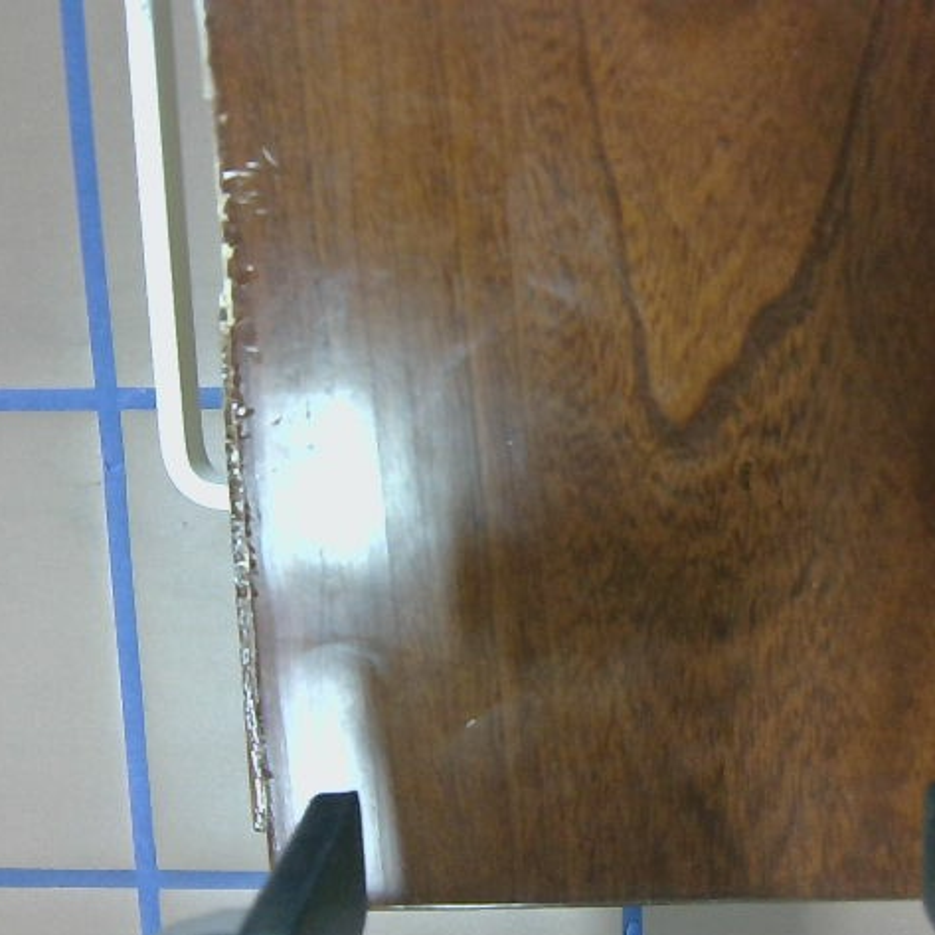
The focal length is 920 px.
Sideways adjustment for the white handle at (x=174, y=297)? In m, please.
Answer: 0.125 meters to the left
how far up or down should you move the gripper, in its own frame, to line up on the white handle at (x=174, y=297)? In m, please.
Answer: 0.097 meters up
